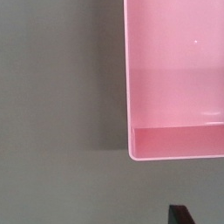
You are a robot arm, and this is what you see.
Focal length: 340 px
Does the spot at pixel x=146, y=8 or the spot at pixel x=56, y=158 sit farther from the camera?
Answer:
the spot at pixel x=56, y=158
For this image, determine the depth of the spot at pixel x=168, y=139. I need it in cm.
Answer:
approx. 57 centimetres
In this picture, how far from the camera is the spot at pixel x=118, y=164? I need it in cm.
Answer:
approx. 64 centimetres
